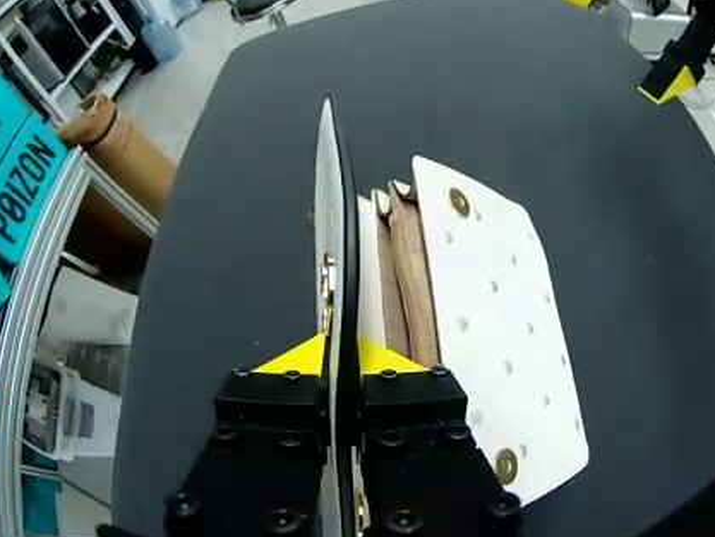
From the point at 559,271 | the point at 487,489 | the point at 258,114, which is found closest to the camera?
the point at 487,489

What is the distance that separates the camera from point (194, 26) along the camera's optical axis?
9.844 feet

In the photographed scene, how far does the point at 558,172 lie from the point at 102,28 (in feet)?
13.147

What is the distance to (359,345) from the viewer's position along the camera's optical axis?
108 mm

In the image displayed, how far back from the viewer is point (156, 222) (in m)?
0.987

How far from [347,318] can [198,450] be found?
275mm

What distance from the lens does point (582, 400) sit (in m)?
0.222

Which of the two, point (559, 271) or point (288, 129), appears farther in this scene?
point (288, 129)

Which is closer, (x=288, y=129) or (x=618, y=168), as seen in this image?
(x=618, y=168)

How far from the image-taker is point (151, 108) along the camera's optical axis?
2.324 meters

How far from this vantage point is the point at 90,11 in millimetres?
2108

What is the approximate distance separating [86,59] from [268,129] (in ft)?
10.747

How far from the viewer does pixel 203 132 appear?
19.12 inches

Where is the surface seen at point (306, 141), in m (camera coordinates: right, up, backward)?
(-0.061, 0.150, -0.411)

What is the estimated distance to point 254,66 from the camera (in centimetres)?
53.8

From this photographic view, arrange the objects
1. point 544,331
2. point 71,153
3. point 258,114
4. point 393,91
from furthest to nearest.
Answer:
point 71,153 > point 258,114 > point 393,91 > point 544,331

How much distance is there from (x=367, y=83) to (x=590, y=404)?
1.441 feet

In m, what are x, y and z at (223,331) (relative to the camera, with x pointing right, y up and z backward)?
(-0.126, -0.064, -0.329)

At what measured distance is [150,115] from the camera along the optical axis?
2279 mm

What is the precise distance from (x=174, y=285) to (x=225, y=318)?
0.291ft

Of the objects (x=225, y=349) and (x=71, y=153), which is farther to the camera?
(x=71, y=153)

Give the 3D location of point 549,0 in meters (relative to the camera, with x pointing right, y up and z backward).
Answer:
(0.339, 0.432, -0.425)

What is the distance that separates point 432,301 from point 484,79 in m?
0.344
